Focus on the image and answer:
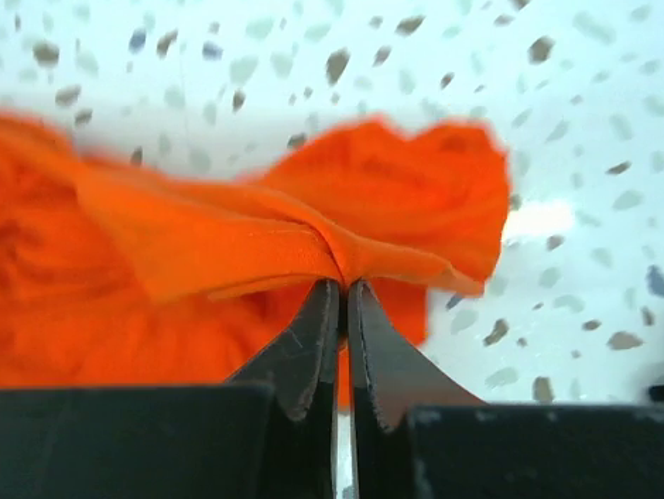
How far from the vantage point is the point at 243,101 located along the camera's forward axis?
15.38 inches

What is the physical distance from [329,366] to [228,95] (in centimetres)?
33.4

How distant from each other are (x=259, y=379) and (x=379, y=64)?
1.102 feet

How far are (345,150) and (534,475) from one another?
0.342 metres

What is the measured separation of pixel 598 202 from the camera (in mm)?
359

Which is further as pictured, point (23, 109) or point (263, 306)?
point (23, 109)

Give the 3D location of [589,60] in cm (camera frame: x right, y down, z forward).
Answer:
(17.6, -12.9, 36.6)

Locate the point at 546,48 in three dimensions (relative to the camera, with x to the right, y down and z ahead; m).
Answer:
(0.147, -0.138, 0.370)

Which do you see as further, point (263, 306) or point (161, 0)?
point (161, 0)

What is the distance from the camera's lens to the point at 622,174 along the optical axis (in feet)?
1.177

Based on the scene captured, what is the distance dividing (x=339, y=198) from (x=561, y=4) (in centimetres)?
20.7

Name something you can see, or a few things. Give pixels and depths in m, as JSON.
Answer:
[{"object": "shirt", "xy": [57, 263], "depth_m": 0.368}]

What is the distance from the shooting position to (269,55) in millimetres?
391

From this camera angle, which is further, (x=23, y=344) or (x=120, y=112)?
(x=120, y=112)

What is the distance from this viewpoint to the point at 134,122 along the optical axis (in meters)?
0.398

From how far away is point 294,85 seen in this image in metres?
0.387

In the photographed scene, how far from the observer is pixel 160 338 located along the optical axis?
14.40 inches

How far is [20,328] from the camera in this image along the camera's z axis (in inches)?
14.66
